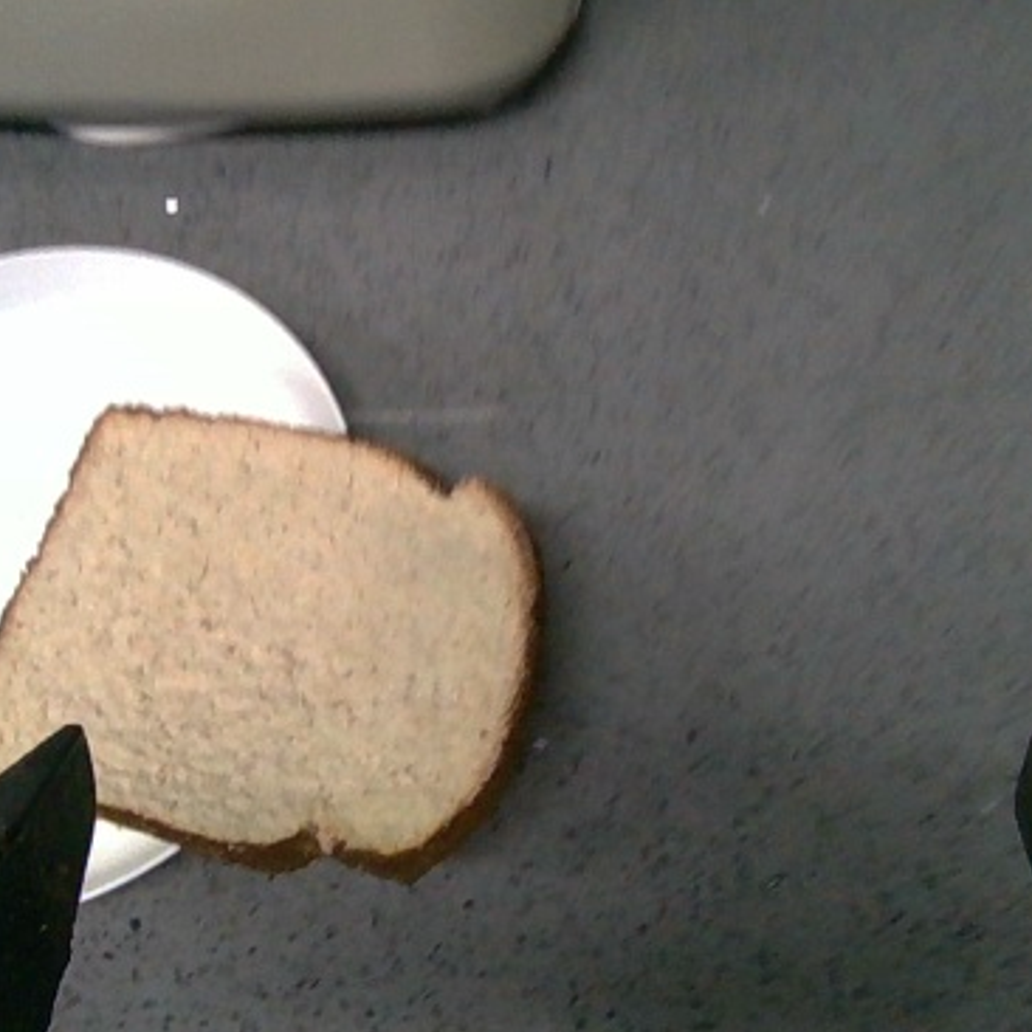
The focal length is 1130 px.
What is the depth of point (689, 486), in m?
0.298
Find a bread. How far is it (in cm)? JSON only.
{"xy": [283, 627], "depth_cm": 26.1}
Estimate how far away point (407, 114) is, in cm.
34.5
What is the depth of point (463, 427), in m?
0.313
